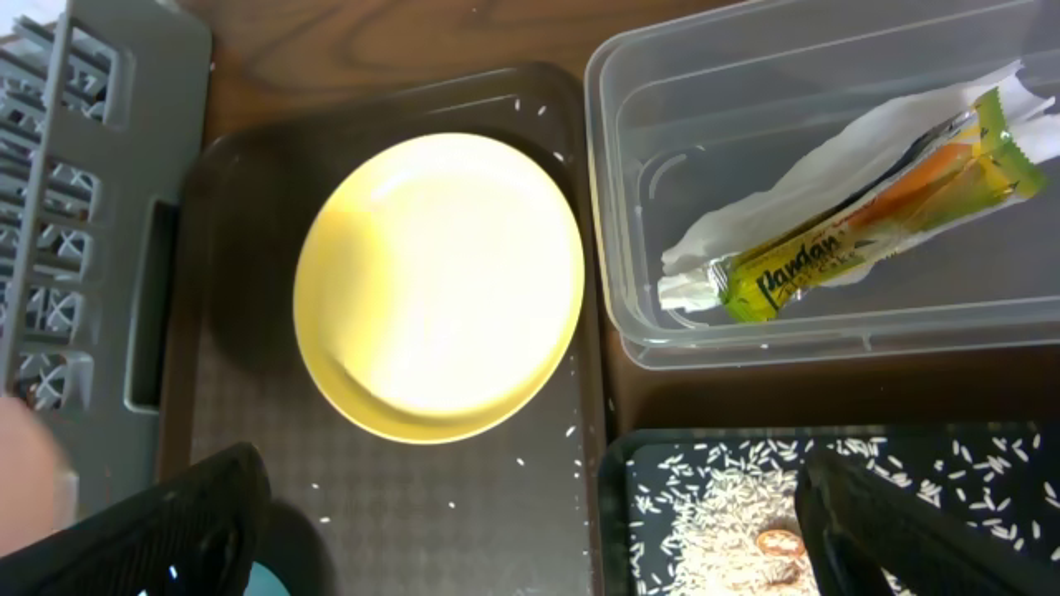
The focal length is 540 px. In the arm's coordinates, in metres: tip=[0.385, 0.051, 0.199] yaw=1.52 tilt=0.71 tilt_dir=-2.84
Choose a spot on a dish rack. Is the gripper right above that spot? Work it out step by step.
Dish rack: pixel (105, 72)
Spot straight below the gripper: (635, 445)
Error right in the image ≈ -0.339 m
Error up in the image ≈ 0.242 m
Image right, in the arm's axes = (cos(yaw), sin(yaw)) = (cos(1.52), sin(1.52)) = (0.051, 0.999)
Image up, in the arm's axes = (-sin(yaw), cos(yaw)) = (-0.999, 0.051)
Move = error right · image right + error up · image up = -0.339 · (0.051, 0.999) + 0.242 · (-0.999, 0.051) = (-0.259, -0.326) m
Target = tip + move = (0.385, 0.051) + (-0.259, -0.326) = (0.126, -0.275) m
Distance to move = √((-0.259)² + (-0.326)²) = 0.416 m
Lined up (within 0.02 m)? 0.416 ≥ 0.02, so no
